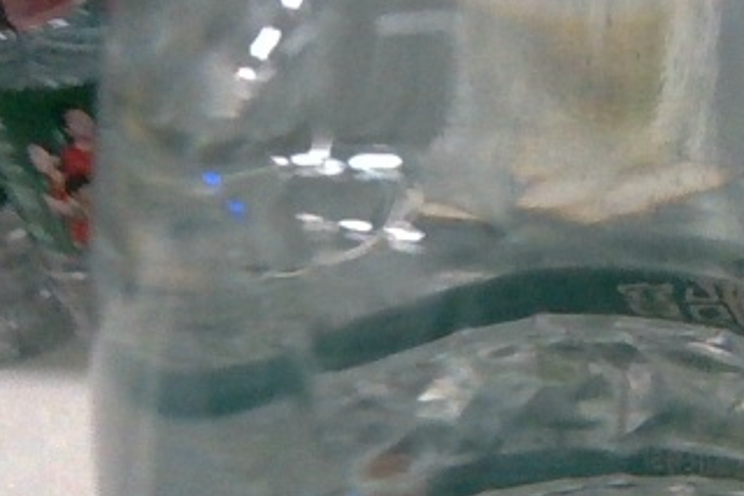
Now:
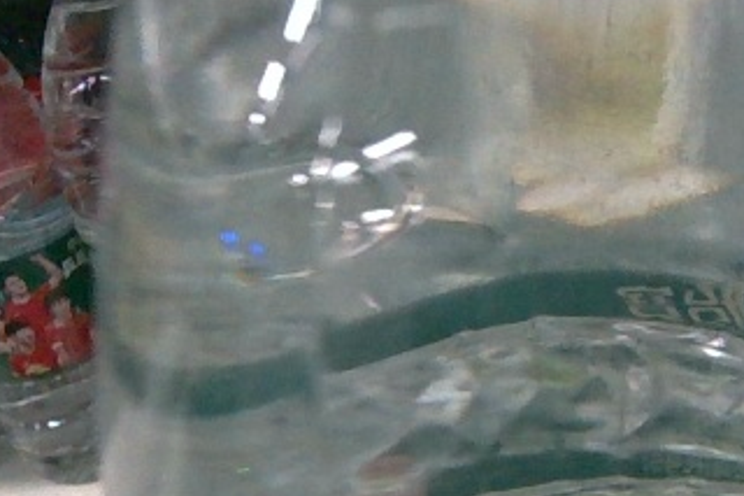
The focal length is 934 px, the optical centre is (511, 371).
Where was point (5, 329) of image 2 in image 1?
[65, 183]
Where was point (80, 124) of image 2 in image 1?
out of view
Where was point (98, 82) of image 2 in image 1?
out of view
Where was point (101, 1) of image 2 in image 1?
out of view
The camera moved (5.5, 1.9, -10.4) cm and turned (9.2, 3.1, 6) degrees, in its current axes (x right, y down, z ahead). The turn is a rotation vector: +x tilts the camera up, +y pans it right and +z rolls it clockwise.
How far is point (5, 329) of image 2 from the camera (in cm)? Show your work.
Same point in image 1: (65, 183)
Lens distortion: small
Corrected for the turn = (65, 183) rotated by (-9.2, -3.1, -6) degrees = (-1, 383)
Parallax in y = 383 - 329 = 54 px
Pixels from centre = 383 - 371 = 12 px
Depth = (focal length * move down - pixels from centre * move ahead) / parallax = (934 * 1.9 - 12 * (-10.4)) / 54 = (1774.6 - (-124.8)) / 54 = 1899.4 / 54 = 35.2 cm
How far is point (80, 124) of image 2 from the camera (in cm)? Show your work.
Same point in image 1: out of view, so can't triangulate
Depth by eye ~ 33.5 cm
